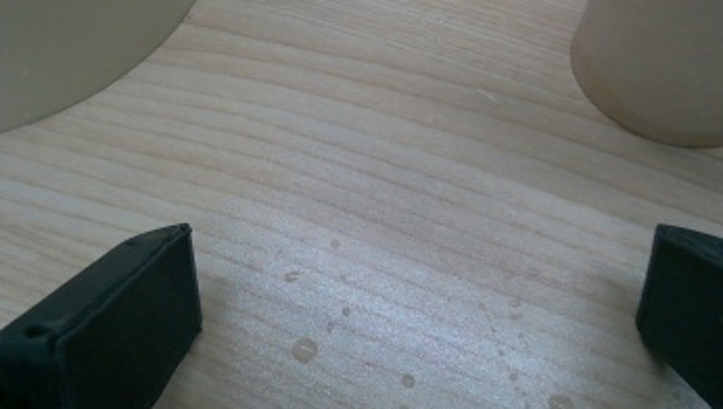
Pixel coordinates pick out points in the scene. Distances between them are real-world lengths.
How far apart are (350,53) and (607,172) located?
0.254 feet

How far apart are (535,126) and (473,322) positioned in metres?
0.06

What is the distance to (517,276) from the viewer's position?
101mm

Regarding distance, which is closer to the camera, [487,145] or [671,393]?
[671,393]

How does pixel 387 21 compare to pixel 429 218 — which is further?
pixel 387 21

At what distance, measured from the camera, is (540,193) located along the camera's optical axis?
4.33 inches

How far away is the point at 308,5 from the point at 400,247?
0.279ft

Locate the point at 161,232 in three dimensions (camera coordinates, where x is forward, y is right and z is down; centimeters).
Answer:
(7.7, -3.4, 0.5)

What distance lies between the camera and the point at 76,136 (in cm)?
12.4

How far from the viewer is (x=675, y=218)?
0.347 feet

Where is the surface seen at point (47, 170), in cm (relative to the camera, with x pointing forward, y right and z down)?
(12.0, -8.1, -0.9)

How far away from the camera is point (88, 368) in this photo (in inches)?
2.25

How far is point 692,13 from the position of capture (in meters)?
0.09

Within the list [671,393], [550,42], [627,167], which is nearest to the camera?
[671,393]

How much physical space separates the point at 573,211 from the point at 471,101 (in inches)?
1.57

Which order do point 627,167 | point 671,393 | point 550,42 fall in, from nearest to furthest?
1. point 671,393
2. point 627,167
3. point 550,42

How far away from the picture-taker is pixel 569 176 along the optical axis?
0.11 m

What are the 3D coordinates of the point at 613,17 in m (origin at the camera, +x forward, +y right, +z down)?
(0.103, 0.058, -0.043)

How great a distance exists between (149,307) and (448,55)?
0.337 feet

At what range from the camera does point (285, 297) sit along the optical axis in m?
0.10

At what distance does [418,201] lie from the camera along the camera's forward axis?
0.11 m

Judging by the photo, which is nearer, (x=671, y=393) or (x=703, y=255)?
(x=703, y=255)

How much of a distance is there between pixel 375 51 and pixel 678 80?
0.252 feet
